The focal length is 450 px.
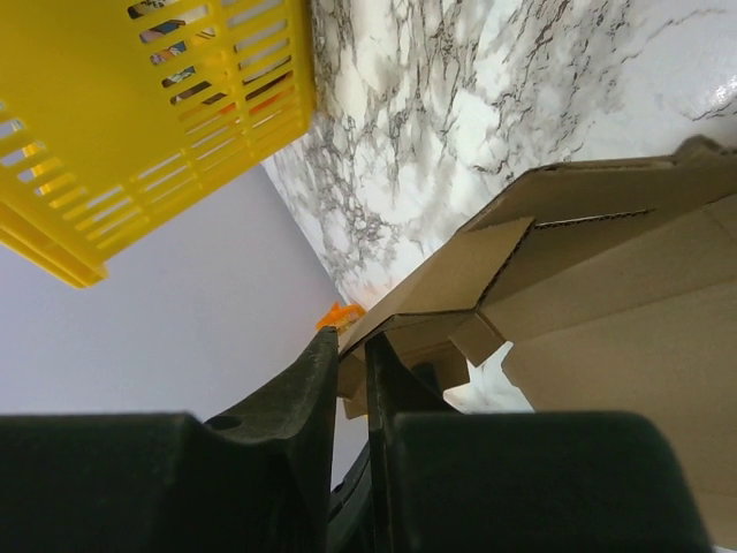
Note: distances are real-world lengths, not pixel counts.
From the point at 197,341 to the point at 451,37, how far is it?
2.116ft

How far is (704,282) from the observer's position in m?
0.141

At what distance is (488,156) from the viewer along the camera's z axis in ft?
0.706

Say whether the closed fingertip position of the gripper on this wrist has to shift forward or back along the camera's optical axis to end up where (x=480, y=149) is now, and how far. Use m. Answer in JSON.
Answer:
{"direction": "forward", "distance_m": 0.069}

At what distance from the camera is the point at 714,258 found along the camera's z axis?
133mm

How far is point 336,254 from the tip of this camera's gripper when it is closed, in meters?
0.467

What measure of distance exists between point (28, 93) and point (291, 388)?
0.240m

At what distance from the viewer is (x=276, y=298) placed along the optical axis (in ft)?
2.482

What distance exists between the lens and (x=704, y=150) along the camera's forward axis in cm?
12.6

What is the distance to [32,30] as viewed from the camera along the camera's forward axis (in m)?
0.210

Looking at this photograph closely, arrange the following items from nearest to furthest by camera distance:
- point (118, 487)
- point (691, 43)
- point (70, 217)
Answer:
1. point (118, 487)
2. point (691, 43)
3. point (70, 217)

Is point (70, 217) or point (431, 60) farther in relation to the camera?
point (70, 217)

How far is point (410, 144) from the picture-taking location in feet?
0.913

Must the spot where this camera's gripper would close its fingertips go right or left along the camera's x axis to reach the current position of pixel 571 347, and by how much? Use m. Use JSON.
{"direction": "right", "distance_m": 0.098}

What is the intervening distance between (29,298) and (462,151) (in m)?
0.760

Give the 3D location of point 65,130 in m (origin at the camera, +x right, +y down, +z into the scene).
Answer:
(-0.176, -0.085, 0.257)

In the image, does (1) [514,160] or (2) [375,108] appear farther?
(2) [375,108]

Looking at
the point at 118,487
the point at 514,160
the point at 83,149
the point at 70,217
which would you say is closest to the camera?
the point at 118,487

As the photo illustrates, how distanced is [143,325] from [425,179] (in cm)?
60.5

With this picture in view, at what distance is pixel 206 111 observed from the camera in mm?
315

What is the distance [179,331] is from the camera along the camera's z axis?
721 millimetres

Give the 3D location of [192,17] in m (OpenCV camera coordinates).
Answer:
(-0.102, -0.149, 0.256)

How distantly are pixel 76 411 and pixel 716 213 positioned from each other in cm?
79.6

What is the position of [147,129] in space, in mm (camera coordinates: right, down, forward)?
(-146, -97, 293)

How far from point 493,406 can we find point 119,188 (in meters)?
0.341

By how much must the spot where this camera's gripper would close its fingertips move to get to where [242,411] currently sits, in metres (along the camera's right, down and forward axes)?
(-0.017, 0.004, -0.068)
